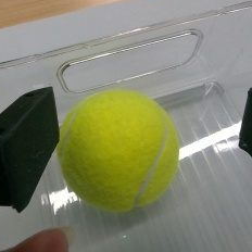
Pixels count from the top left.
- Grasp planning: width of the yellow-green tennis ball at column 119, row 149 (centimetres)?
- approx. 6.2 centimetres
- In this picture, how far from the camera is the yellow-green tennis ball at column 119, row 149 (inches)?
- approx. 4.4 inches
